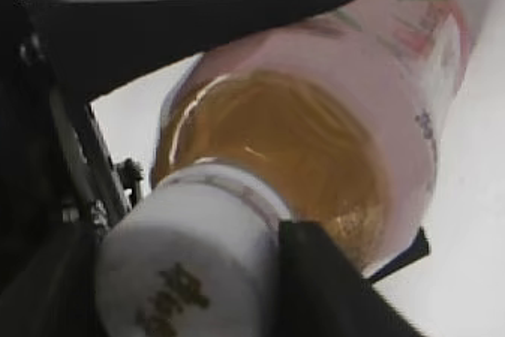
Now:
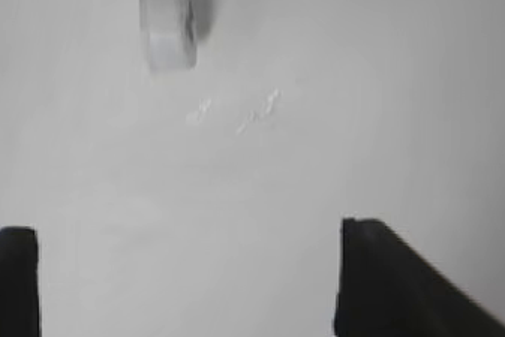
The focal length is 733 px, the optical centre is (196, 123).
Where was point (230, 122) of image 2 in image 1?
out of view
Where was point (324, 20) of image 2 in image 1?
out of view
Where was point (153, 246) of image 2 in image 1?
out of view
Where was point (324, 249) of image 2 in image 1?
out of view
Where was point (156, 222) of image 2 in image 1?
out of view
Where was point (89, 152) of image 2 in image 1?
out of view
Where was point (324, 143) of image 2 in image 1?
out of view
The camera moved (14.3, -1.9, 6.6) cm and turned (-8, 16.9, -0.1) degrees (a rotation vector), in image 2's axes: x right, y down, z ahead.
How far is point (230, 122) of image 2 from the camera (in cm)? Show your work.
Match in image 1: out of view, so can't triangulate
Depth: about 24.4 cm
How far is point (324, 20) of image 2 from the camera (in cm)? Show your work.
Match in image 1: out of view, so can't triangulate
Depth: about 22.7 cm
